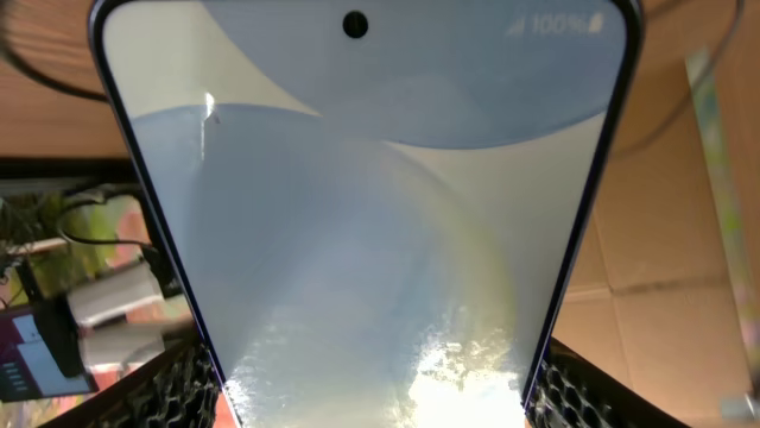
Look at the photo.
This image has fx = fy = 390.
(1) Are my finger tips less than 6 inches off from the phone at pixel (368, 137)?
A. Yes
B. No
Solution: A
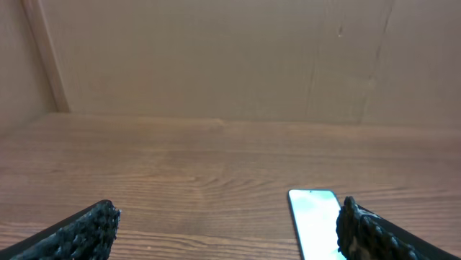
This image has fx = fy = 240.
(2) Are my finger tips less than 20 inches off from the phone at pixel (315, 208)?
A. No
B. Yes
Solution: B
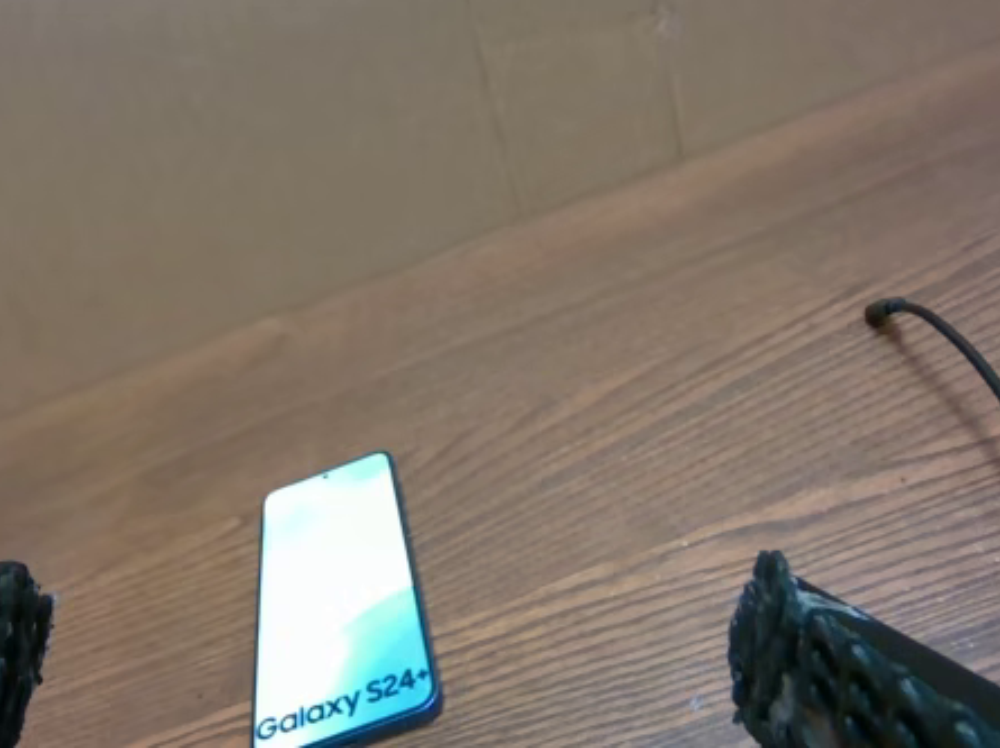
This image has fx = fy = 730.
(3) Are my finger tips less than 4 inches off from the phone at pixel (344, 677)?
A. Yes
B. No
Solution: B
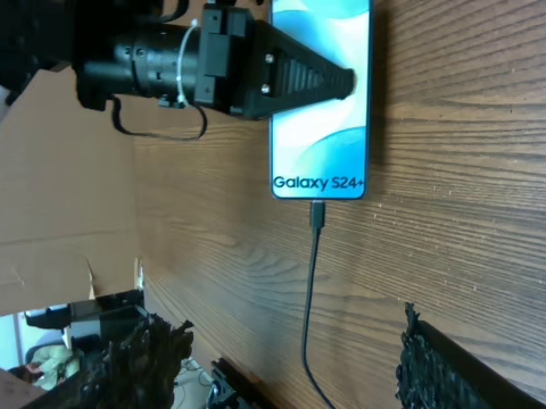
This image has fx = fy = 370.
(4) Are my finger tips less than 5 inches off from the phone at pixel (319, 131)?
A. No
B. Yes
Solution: A
